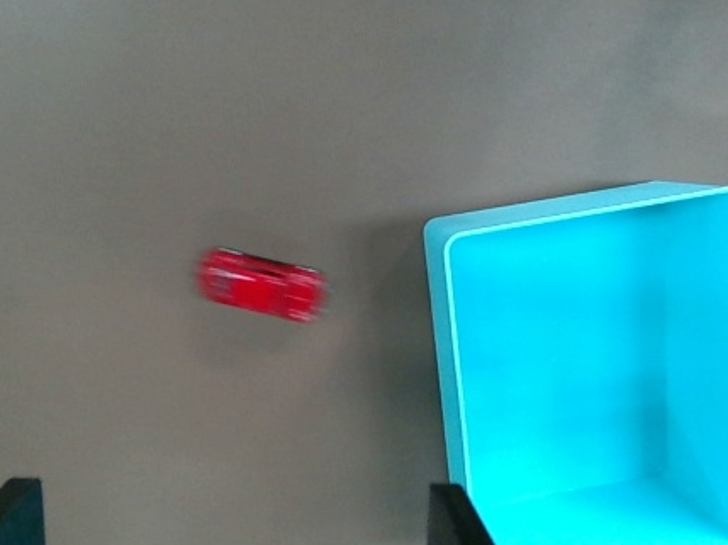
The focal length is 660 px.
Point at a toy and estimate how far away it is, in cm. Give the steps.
Position in the image: (262, 282)
Opposite edges: (196, 270), (323, 300)
Size in pixels = √((323 − 196)² + (300 − 270)²) = 130 px
True size ≈ 11.6 cm
Distance = focal length × true size ÷ size in pixels = 660 × 11.6 ÷ 130 = 58.9 cm
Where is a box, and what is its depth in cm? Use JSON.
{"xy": [588, 359], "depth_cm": 62.5}
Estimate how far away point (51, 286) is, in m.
0.580
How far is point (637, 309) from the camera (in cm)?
61.5
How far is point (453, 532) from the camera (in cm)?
12.6
